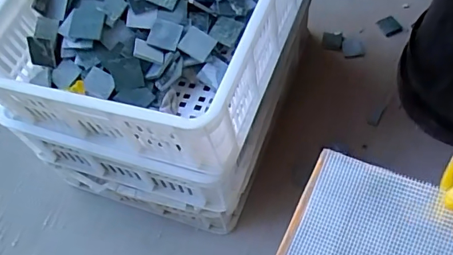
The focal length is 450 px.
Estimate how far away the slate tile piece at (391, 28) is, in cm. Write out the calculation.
Opposite edges: (384, 17), (395, 35)
Physical size ≈ 5.6 cm
Size in the image = sqrt((395 - 384)^2 + (35 - 17)^2) = 21 px
Distance from the camera = focal length * physical size / size in the image = 450 * 5.6 / 21 = 120.0 cm
